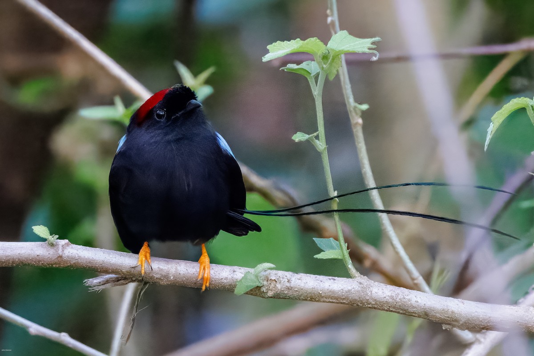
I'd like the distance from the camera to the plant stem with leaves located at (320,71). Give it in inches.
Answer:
10.8 inches
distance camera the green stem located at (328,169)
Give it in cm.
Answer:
27.4 centimeters
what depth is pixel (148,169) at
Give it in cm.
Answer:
34.2 centimeters
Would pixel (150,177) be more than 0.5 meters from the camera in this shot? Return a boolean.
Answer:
false
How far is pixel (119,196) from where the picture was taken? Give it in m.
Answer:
0.349 meters
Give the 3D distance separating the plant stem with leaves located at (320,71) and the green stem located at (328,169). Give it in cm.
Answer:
3.7 centimeters
